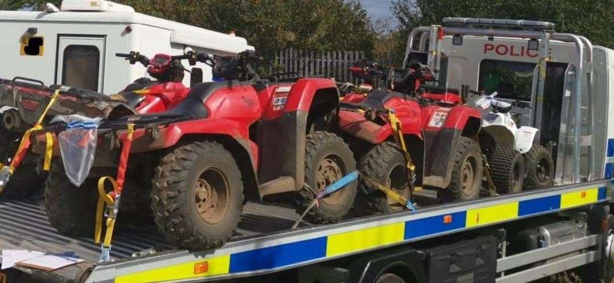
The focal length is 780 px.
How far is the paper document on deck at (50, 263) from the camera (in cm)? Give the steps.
Edge pixels: (16, 262), (83, 262)
Actual span ≈ 33.2 cm
Span in pixels = 83 − 16 = 67 px
Distance from the camera = focal length × actual span ÷ span in pixels = 780 × 33.2 ÷ 67 = 386.5 cm
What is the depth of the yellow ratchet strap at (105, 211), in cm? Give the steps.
Edge pixels: (109, 176), (106, 246)
Actual span ≈ 36.5 cm
Span in pixels = √((109 − 106)² + (246 − 176)²) = 70 px
Distance from the camera = focal length × actual span ÷ span in pixels = 780 × 36.5 ÷ 70 = 406.7 cm
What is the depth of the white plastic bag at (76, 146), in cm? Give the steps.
Edge pixels: (77, 114), (77, 187)
Actual span ≈ 38.2 cm
Span in pixels = 187 − 114 = 73 px
Distance from the camera = focal length × actual span ÷ span in pixels = 780 × 38.2 ÷ 73 = 408.2 cm
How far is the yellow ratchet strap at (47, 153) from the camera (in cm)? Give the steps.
Edge pixels: (50, 132), (47, 170)
Actual span ≈ 20.7 cm
Span in pixels = √((50 − 47)² + (170 − 132)²) = 38 px
Distance from the camera = focal length × actual span ÷ span in pixels = 780 × 20.7 ÷ 38 = 424.9 cm
